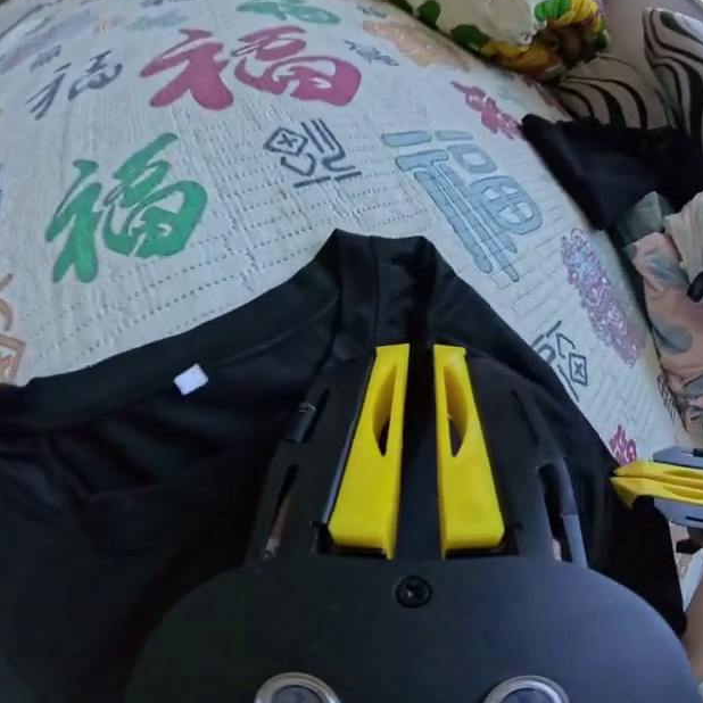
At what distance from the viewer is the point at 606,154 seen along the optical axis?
334mm

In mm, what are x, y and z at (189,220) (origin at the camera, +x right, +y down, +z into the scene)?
(-101, -77, 175)

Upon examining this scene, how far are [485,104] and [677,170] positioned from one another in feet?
1.136

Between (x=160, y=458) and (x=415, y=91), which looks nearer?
(x=160, y=458)

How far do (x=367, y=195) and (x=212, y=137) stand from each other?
0.419ft

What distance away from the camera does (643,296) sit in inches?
12.38

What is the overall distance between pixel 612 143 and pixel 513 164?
27.1 cm

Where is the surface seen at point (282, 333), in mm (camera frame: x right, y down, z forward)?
(-36, -9, 166)

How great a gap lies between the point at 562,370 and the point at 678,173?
0.463 m

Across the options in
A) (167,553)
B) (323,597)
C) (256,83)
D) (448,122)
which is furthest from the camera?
(448,122)

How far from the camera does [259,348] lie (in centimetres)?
15.9

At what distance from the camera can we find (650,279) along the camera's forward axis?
29.8cm

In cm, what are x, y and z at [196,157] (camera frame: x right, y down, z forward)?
(-11.5, -13.1, 19.0)

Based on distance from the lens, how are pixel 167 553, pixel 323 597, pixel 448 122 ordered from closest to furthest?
pixel 323 597
pixel 167 553
pixel 448 122

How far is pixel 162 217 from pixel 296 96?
0.563 feet

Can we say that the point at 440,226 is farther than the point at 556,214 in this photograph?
No

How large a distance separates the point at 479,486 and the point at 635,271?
0.460 metres

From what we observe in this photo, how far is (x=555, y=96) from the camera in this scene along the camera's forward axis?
0.507 m

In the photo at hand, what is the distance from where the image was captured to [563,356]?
9.08 inches

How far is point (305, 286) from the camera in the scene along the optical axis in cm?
18.0

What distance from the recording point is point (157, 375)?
137 mm

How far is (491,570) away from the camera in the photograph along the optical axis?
0.046m

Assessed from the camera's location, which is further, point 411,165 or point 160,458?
point 411,165
